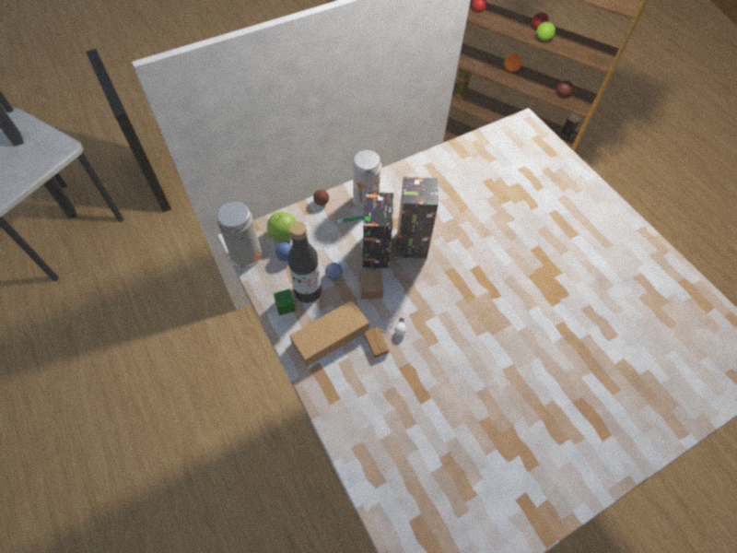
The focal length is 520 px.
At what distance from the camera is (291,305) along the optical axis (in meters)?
1.09

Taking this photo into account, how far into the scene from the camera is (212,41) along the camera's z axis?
1.23 m

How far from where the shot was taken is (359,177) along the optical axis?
1.17 meters

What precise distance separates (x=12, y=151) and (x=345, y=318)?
1718mm

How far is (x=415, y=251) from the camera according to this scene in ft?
3.83

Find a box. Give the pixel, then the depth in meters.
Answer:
[416, 217], 1.064 meters

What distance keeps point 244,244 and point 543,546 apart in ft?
2.63

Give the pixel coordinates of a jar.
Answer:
(365, 176)

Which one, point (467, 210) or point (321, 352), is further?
point (467, 210)

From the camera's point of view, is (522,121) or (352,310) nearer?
(352,310)

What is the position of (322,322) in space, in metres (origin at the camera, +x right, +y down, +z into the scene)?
(-0.094, 0.094, 1.061)

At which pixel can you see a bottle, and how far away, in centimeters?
[303,265], 100.5 centimeters

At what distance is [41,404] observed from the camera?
6.392ft

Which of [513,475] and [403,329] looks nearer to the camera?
[513,475]

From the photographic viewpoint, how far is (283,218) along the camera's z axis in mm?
1165

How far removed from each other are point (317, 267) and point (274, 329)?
0.555 feet

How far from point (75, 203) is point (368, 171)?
1.91 metres

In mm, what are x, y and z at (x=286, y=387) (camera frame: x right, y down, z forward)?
(-319, 430, 2002)

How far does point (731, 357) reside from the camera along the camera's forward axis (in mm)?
1081

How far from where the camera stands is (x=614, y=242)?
122.9 centimetres
